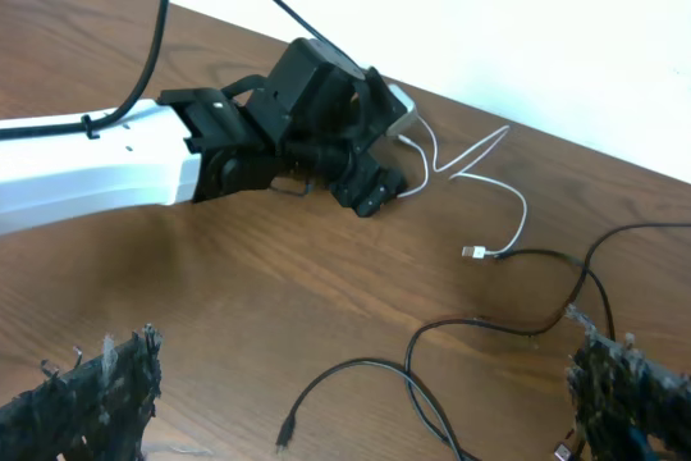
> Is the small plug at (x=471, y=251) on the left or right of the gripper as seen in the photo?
right
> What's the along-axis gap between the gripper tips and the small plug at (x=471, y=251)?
14.8 inches
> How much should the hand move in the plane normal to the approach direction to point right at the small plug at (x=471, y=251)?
5.4 inches right, 6.4 inches down
